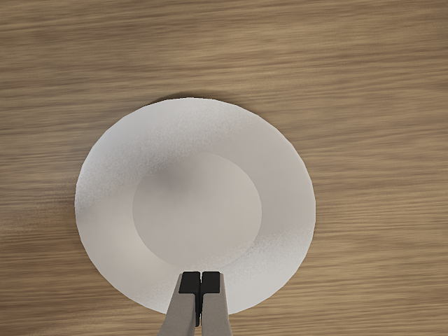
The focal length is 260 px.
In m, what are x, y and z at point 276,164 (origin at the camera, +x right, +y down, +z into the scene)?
(0.044, -0.003, 0.212)

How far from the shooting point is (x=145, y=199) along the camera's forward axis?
0.231 metres

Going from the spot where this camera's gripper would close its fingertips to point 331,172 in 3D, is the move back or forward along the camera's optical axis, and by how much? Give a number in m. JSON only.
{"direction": "forward", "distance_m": 0.089}

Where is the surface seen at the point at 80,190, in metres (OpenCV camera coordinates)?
(-0.120, 0.019, 0.215)

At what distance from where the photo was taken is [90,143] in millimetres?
221

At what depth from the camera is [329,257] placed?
251 mm

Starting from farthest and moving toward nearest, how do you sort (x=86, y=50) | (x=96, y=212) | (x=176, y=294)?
(x=96, y=212) → (x=86, y=50) → (x=176, y=294)

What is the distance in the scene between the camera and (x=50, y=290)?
262 millimetres

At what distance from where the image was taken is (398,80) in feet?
0.677

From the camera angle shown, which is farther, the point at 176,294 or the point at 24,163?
the point at 24,163

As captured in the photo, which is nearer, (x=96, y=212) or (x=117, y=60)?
(x=117, y=60)

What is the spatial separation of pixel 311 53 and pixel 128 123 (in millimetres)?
152

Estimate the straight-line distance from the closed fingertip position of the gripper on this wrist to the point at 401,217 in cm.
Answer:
20.5

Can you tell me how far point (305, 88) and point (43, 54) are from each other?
21.0 centimetres

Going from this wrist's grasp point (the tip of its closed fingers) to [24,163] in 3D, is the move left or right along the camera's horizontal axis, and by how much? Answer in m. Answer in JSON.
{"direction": "left", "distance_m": 0.164}

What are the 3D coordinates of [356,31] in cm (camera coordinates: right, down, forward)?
(10.2, -10.5, 19.7)

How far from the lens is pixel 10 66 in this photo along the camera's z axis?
205 millimetres

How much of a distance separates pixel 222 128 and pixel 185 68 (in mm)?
56

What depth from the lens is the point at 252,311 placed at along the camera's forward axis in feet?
0.881

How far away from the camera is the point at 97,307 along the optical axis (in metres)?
0.268

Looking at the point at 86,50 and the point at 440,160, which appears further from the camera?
the point at 440,160

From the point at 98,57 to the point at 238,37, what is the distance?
4.38 inches

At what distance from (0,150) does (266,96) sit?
23.4 cm

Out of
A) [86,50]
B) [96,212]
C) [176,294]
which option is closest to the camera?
[176,294]

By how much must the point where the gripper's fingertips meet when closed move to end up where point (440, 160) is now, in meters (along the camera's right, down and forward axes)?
(0.201, -0.071, 0.086)

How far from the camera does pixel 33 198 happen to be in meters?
0.235

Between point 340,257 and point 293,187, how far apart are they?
0.096m
